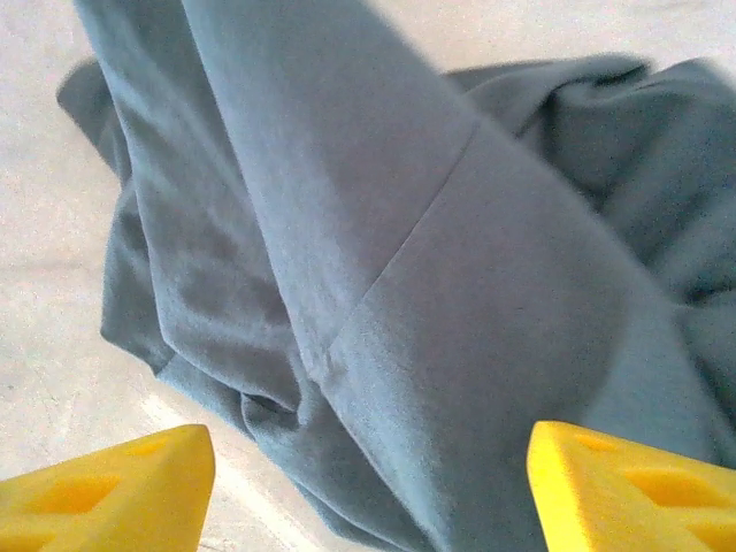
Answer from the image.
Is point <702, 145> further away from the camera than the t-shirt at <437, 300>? Yes
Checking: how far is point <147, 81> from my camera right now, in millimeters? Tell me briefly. The image puts point <147, 81> at a depth of 164 mm.
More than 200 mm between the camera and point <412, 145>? No
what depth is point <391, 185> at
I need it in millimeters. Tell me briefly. Point <391, 185> lies at roughly 133 mm from the camera.
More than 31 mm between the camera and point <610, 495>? Yes
